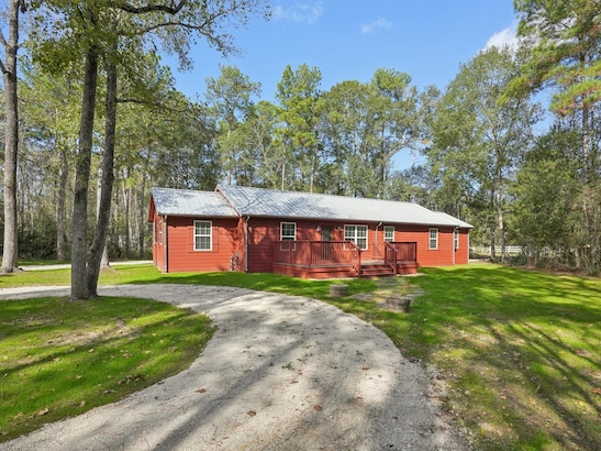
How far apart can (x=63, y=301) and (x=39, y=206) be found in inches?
1459

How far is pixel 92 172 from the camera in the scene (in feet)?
73.1

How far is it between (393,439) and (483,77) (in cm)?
3193

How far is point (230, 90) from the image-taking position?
109 feet

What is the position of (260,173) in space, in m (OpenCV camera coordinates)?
(-4.00, -5.35, 33.49)

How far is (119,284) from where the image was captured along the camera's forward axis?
1201 cm

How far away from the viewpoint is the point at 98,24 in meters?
7.23

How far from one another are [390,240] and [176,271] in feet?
39.4

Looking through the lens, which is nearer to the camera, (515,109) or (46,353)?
(46,353)

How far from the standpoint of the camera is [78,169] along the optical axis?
323 inches

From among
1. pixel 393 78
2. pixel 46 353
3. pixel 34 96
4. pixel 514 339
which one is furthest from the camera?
pixel 393 78

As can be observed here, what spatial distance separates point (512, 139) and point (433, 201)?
12321 mm

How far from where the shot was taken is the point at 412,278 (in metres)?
14.2

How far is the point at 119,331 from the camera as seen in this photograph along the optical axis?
5.99m

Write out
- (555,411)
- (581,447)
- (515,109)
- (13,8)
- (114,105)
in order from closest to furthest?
(581,447)
(555,411)
(114,105)
(13,8)
(515,109)

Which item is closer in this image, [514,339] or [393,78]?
[514,339]

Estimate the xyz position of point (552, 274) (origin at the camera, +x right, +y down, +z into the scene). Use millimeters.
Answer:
(13877, 2690, 17474)

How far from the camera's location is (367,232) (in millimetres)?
18576

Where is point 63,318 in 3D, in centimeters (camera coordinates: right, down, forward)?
(-483, 189, 677)

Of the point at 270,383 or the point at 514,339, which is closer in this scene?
the point at 270,383

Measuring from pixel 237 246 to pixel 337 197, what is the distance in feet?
27.4

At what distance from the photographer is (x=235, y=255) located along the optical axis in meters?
16.4

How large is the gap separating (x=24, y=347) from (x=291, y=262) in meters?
10.3
